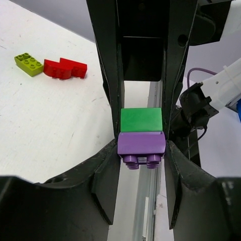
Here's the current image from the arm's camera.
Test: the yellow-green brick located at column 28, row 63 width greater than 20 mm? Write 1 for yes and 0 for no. 1
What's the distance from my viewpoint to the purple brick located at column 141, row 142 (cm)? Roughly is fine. 13 cm
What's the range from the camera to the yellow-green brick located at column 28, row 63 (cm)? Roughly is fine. 42 cm
